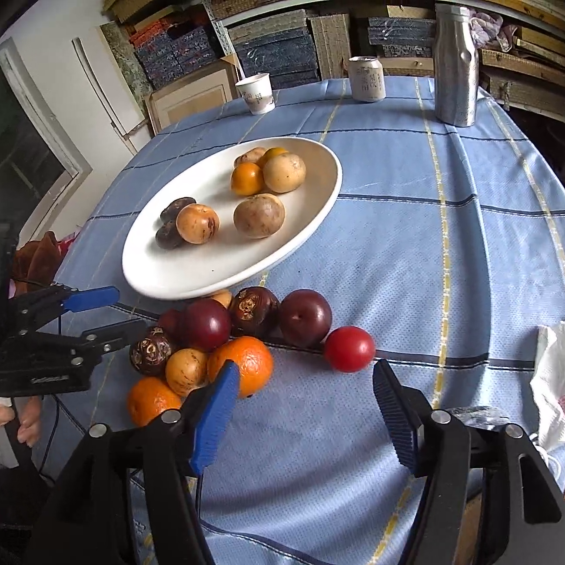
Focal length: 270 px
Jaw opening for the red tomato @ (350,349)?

3.3 cm

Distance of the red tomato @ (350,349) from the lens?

16.4 cm

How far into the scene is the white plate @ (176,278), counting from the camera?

23.7 cm

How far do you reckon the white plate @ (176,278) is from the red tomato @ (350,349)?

17.7 cm

